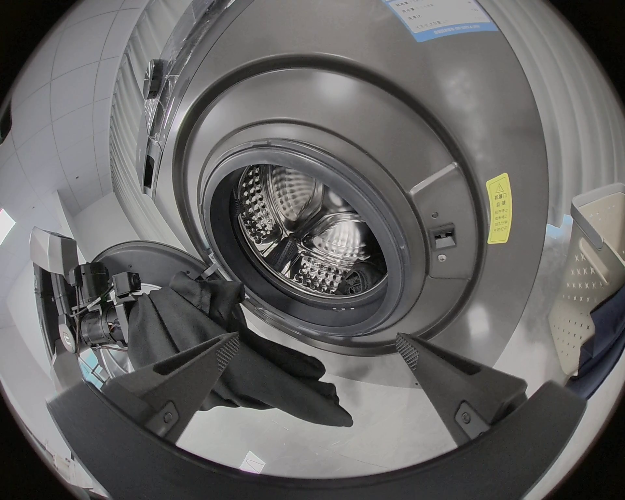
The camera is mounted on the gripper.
nearer item, the spot at x=208, y=264 vs the spot at x=420, y=219 ... The spot at x=420, y=219.
nearer item, the spot at x=174, y=168 vs the spot at x=297, y=254 ... The spot at x=174, y=168.
nearer item, the spot at x=276, y=251 vs the spot at x=290, y=118 ... The spot at x=290, y=118.
camera depth of the spot at x=302, y=167 ... 133 millimetres.
straight-line distance the spot at x=302, y=167 to the spot at x=174, y=168 ... 222 millimetres.
